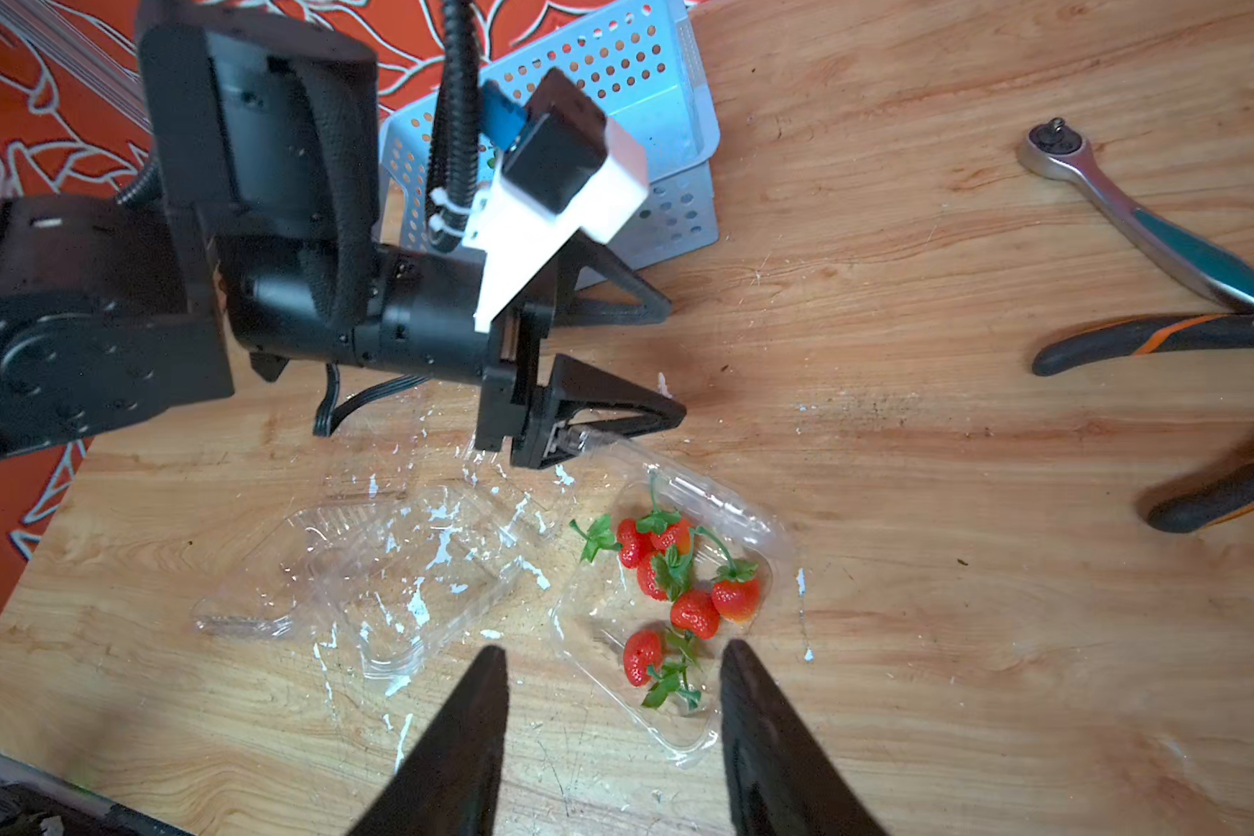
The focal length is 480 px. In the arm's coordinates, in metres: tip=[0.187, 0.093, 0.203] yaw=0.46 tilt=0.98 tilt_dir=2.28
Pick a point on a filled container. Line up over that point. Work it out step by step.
Filled container: at (676, 753)
Spot straight below the gripper: (745, 665)
Offset right in the picture ≈ -0.039 m
Offset up in the picture ≈ -0.039 m
Picture right, in the arm's axes = (cos(yaw), sin(yaw)) = (cos(0.46), sin(0.46)) = (0.896, 0.444)
Picture up, in the arm's axes = (-sin(yaw), cos(yaw)) = (-0.444, 0.896)
Move = offset right × picture right + offset up × picture up = -0.039 × (0.896, 0.444) + (-0.039) × (-0.444, 0.896) = (-0.018, -0.052) m
New position = tip + move = (0.187, 0.093) + (-0.018, -0.052) = (0.169, 0.041) m
Length of the move = √((-0.018)² + (-0.052)²) = 0.055 m
Lined up to begin with (within 0.02 m)? 0.055 ≥ 0.02, so no
